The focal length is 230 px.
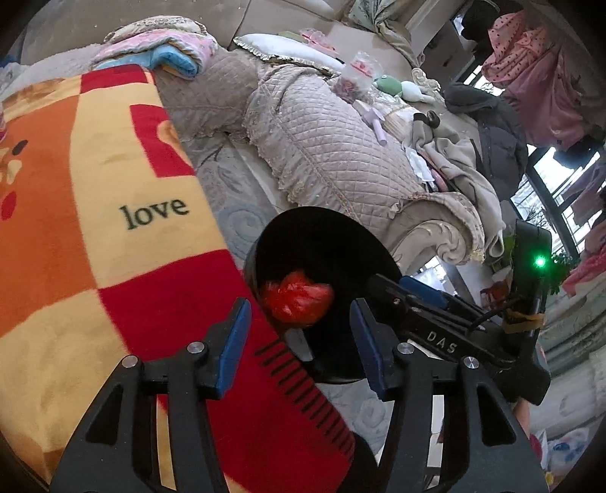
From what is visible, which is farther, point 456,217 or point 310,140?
point 310,140

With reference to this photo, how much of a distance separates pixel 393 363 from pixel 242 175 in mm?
989

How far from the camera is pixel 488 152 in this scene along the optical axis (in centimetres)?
79.4

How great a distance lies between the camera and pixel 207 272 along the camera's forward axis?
0.159m

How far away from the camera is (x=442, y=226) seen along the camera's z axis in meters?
0.524

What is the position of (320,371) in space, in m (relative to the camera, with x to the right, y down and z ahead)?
(0.017, 0.099, 0.168)

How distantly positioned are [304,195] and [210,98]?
601mm

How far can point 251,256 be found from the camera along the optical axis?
200 millimetres

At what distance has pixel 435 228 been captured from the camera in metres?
0.541

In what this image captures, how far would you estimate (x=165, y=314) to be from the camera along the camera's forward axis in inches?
4.93

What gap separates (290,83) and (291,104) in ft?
0.484

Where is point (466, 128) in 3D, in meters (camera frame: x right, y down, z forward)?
(0.865, -0.619, 0.863)

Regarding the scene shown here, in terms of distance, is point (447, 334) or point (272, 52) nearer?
point (447, 334)

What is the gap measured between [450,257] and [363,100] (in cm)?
82.6

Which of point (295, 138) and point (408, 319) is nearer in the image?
point (408, 319)

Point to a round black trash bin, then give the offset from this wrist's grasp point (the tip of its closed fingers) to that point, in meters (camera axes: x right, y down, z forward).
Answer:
[322, 235], offset (0.029, -0.050, 0.168)

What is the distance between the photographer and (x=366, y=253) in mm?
308

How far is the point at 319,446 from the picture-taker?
119 mm
